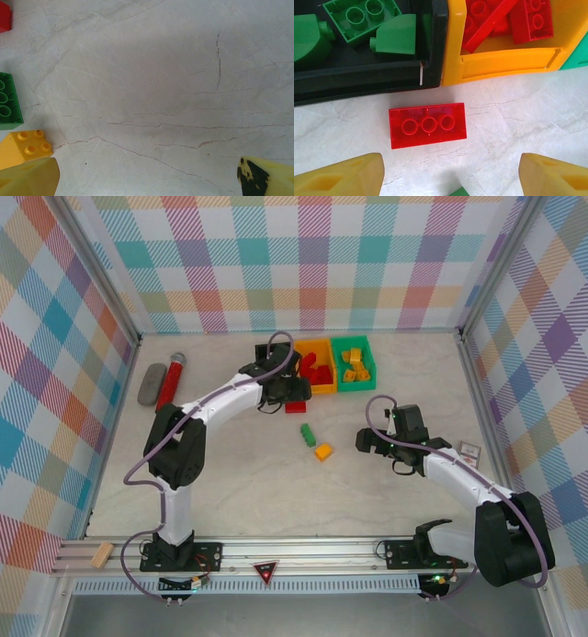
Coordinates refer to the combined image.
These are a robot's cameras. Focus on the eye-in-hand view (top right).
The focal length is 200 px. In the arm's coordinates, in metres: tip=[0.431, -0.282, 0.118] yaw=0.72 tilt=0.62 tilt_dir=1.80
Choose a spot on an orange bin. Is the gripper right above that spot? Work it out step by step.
Orange bin: at (507, 62)
Spot straight below the gripper: (423, 139)
Gap right in the image ≈ 0.067 m
Gap up in the image ≈ 0.064 m
Image right, in the arm's axes = (cos(yaw), sin(yaw)) = (cos(0.72), sin(0.72)) = (0.752, 0.659)
Image up, in the arm's axes = (-sin(yaw), cos(yaw)) = (-0.659, 0.752)
Move = gap right · image right + gap up · image up = 0.067 · (0.752, 0.659) + 0.064 · (-0.659, 0.752) = (0.008, 0.092) m
Target = tip + move = (0.431, -0.282) + (0.008, 0.092) = (0.439, -0.190) m
Length of the move = √(0.008² + 0.092²) = 0.092 m
Lined up (within 0.02 m)? 0.092 ≥ 0.02, so no
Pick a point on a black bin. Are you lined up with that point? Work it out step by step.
Black bin: at (368, 77)
Spot straight below the gripper: (423, 139)
Gap right in the image ≈ -0.042 m
Gap up in the image ≈ 0.048 m
Image right, in the arm's axes = (cos(yaw), sin(yaw)) = (cos(0.72), sin(0.72)) = (0.752, 0.659)
Image up, in the arm's axes = (-sin(yaw), cos(yaw)) = (-0.659, 0.752)
Move = gap right · image right + gap up · image up = -0.042 · (0.752, 0.659) + 0.048 · (-0.659, 0.752) = (-0.063, 0.008) m
Target = tip + move = (0.431, -0.282) + (-0.063, 0.008) = (0.368, -0.274) m
Length of the move = √((-0.063)² + 0.008²) = 0.064 m
Lined up (within 0.02 m)? 0.064 ≥ 0.02, so no
